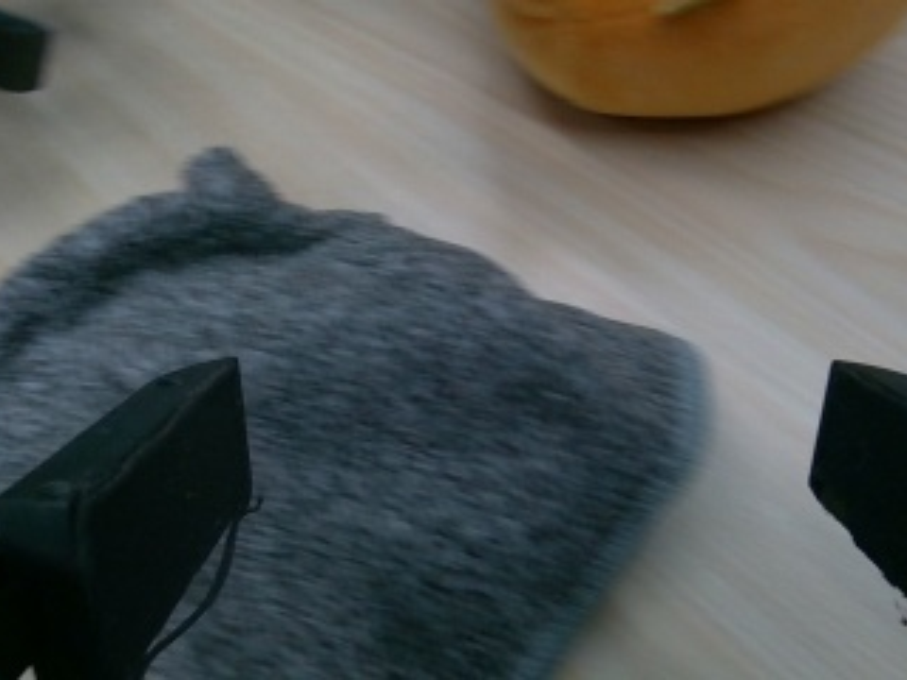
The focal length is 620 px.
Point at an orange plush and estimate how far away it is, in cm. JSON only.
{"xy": [639, 58], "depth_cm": 17.6}
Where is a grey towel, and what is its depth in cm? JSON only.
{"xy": [474, 417], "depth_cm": 15.1}
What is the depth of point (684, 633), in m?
0.133
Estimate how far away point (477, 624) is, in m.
0.134
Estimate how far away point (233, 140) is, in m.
0.216
